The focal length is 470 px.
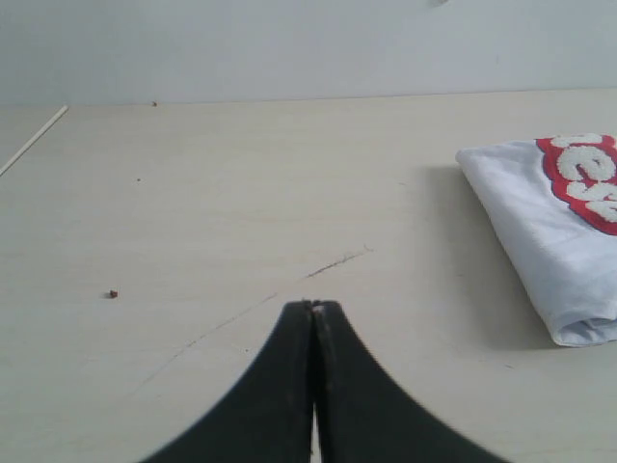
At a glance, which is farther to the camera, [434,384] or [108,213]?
[108,213]

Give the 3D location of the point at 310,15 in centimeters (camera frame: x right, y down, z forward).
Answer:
(0.5, -24.2, 59.5)

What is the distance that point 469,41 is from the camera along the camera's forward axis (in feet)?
2.027

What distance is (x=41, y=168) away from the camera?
1.749ft

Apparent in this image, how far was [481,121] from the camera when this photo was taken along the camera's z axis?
0.580 meters

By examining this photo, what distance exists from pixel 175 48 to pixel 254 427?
62.0 cm

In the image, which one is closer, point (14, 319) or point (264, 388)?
point (264, 388)

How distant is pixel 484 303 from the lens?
0.340 metres

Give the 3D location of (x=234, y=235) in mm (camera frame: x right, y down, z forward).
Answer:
(-63, 23, 418)

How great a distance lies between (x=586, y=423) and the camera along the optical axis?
0.264 m

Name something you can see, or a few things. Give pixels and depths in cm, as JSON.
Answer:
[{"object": "red logo", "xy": [588, 175], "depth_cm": 39.0}, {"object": "white T-shirt", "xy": [550, 226], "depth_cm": 34.9}]

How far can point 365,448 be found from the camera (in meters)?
0.060

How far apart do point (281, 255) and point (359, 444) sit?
13.10 inches

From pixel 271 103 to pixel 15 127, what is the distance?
333mm

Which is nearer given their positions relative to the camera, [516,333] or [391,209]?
[516,333]

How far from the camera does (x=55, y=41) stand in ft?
1.998

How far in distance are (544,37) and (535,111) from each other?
0.102 meters

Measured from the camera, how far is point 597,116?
0.575 metres
